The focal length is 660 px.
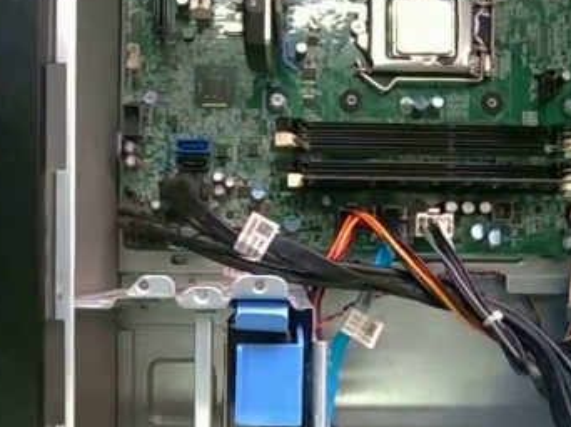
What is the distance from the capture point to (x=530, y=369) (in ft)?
0.930

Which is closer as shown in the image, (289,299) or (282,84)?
(289,299)

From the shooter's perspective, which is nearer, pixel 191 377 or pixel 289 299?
pixel 289 299

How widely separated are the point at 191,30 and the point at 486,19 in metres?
0.156

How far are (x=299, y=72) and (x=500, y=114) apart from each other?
4.29 inches

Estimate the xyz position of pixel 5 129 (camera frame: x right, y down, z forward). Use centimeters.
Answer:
(-8.0, -2.4, 19.2)

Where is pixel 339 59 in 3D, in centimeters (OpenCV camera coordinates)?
(2.9, -8.1, 35.7)

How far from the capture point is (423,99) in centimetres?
34.9

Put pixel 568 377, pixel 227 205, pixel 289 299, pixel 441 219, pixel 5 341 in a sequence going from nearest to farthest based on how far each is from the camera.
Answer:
pixel 5 341 → pixel 289 299 → pixel 568 377 → pixel 441 219 → pixel 227 205

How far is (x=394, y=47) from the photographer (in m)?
0.355

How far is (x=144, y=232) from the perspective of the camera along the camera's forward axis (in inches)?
11.97

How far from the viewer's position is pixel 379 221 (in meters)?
0.329

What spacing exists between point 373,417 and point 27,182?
242 millimetres

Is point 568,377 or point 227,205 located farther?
point 227,205

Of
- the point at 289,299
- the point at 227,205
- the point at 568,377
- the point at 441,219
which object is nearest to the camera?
the point at 289,299

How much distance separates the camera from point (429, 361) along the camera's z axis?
0.362m

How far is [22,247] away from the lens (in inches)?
7.45

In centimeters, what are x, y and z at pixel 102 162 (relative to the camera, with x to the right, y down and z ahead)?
(-8.6, -2.3, 31.4)

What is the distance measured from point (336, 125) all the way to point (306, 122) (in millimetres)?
16

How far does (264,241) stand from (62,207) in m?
0.100

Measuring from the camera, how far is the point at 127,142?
1.135 feet

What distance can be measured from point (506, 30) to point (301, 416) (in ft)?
0.820

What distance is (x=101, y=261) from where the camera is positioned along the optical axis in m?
0.313
